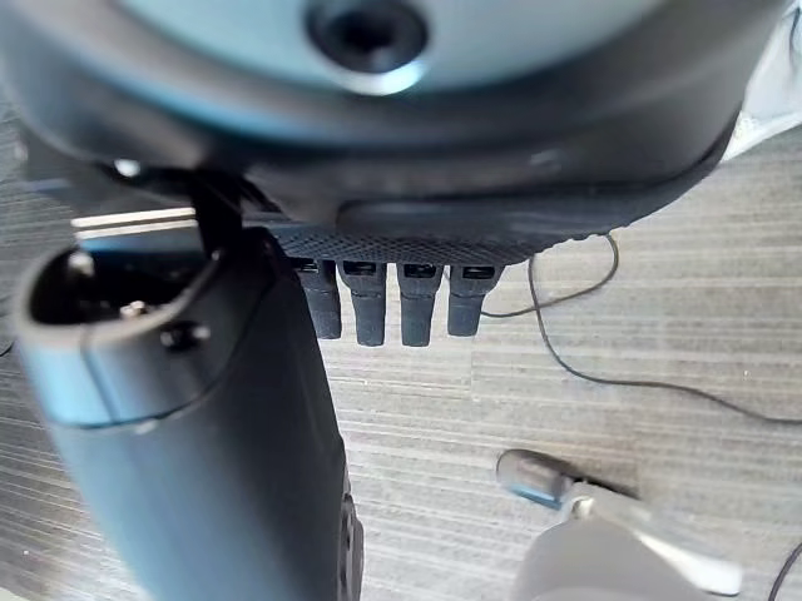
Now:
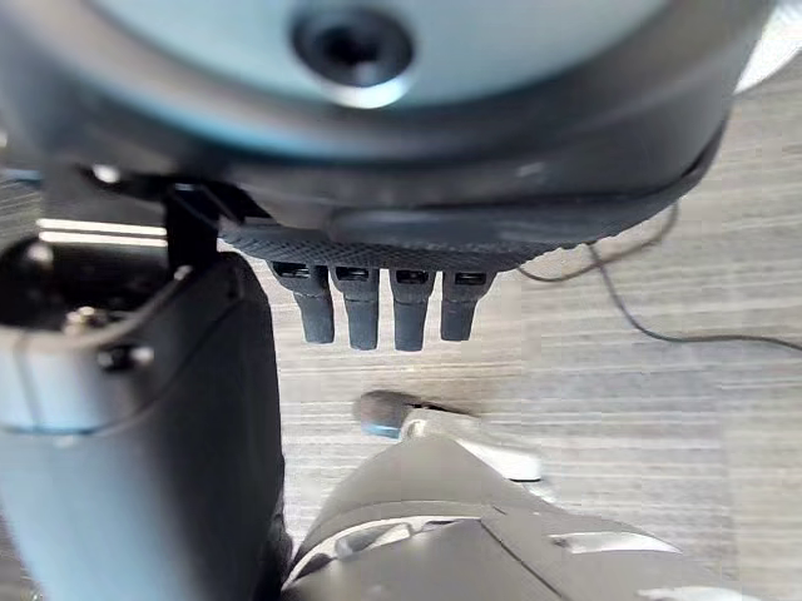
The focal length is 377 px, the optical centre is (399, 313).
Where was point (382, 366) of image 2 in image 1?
[345, 374]
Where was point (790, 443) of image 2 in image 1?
[703, 494]
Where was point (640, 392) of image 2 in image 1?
[566, 426]
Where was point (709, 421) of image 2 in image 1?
[627, 461]
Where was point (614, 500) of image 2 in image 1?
[532, 525]
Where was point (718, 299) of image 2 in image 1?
[646, 349]
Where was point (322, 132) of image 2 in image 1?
moved
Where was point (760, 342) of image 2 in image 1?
[681, 393]
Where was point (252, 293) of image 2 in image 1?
on the gripper
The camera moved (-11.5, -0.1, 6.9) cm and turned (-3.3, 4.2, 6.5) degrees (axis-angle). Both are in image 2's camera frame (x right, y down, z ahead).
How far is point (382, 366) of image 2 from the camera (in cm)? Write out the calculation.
Match in image 1: (345, 374)
Lens distortion: small
Without the rotation = (345, 374) rotated by (3.3, -4.2, -6.5) degrees = (323, 360)
Parallax in x = 323 − 382 = -59 px
Pixels from centre = 323 − 399 = -76 px
Depth = (focal length × move right − pixels from centre × move ahead) ÷ parallax = (377 × (-11.5) − (-76) × 6.9) ÷ (-59) = (-4335.5 − (-524.4)) ÷ (-59) = -3811.1 ÷ (-59) = 64.6 cm
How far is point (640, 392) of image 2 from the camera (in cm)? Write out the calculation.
Match in image 1: (566, 426)
Lens distortion: small
Without the rotation = (566, 426) rotated by (3.3, -4.2, -6.5) degrees = (542, 383)
Parallax in x = 542 − 640 = -98 px
Pixels from centre = 542 − 399 = 143 px
Depth = (focal length × move right − pixels from centre × move ahead) ÷ parallax = (377 × (-11.5) − 143 × 6.9) ÷ (-98) = (-4335.5 − 986.7) ÷ (-98) = -5322.2 ÷ (-98) = 54.3 cm
